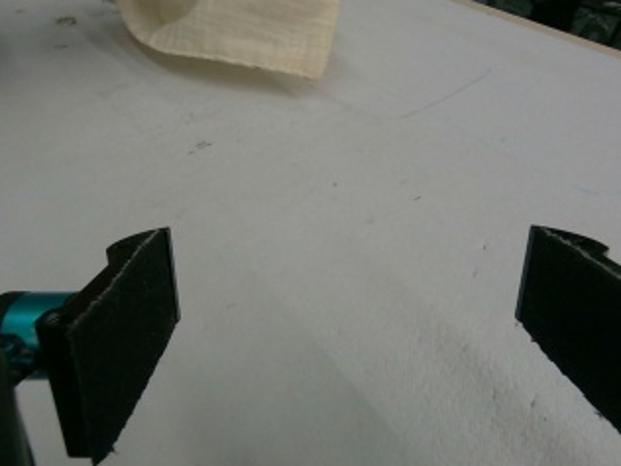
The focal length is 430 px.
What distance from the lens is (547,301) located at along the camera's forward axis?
0.092 meters

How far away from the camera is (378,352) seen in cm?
16.1

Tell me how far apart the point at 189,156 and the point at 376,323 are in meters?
0.142

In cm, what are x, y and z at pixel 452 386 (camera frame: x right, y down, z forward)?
(5.1, 5.5, 15.3)

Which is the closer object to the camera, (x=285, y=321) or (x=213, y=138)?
(x=285, y=321)

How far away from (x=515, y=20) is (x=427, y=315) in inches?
14.64

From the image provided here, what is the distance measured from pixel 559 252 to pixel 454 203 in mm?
139

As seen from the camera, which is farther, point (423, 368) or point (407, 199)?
point (407, 199)

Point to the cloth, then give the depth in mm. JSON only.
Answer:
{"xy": [242, 28], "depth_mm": 291}

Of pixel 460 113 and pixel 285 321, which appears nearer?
pixel 285 321

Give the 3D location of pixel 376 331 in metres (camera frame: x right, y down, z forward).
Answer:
(0.026, 0.038, 0.167)

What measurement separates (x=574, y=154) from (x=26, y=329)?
0.288 m

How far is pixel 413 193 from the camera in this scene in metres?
0.227

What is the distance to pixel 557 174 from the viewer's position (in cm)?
24.5

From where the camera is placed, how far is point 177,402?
14.4 cm

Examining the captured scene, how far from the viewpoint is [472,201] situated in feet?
0.737

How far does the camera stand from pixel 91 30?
1.176 ft

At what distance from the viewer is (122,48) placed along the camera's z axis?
33.7 cm
